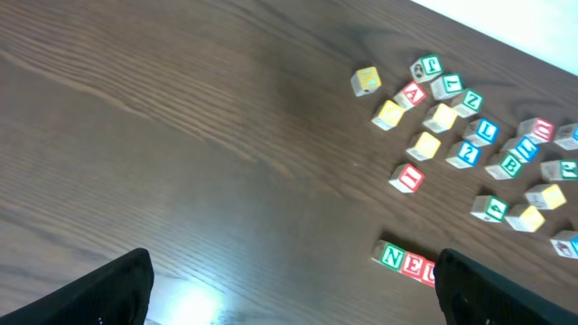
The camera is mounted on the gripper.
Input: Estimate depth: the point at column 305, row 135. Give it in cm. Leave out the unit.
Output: 43.5
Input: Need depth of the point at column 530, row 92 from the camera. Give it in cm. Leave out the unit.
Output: 49.1
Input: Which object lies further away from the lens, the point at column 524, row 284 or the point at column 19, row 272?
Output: point at column 524, row 284
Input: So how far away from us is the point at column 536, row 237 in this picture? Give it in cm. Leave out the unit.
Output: 45.8
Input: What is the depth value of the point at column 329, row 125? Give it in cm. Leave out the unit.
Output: 44.2
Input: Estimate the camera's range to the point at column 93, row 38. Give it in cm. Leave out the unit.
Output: 41.8
